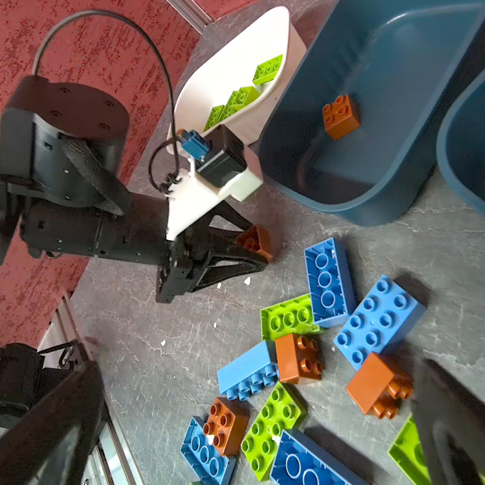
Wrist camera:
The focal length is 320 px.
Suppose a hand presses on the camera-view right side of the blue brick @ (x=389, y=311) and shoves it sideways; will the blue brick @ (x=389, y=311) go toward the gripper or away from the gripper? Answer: toward the gripper
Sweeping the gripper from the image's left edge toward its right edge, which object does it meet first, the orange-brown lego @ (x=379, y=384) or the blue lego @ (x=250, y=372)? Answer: the blue lego
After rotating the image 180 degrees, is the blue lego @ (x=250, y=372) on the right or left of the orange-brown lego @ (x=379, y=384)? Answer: right
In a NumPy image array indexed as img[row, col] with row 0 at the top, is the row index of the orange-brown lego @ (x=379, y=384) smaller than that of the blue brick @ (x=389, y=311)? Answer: no
